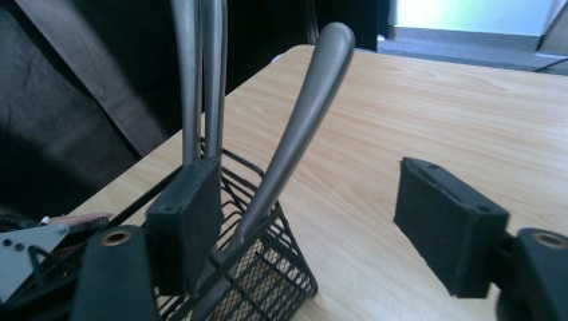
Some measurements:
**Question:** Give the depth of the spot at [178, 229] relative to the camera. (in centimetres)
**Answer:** 6.9

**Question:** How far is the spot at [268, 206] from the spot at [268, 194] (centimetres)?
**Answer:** 0.7

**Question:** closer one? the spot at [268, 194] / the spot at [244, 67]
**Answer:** spot at [268, 194]

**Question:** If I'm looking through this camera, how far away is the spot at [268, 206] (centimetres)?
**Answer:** 14.0

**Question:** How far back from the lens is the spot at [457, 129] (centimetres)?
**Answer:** 32.7

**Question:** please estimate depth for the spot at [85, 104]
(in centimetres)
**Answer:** 99.6

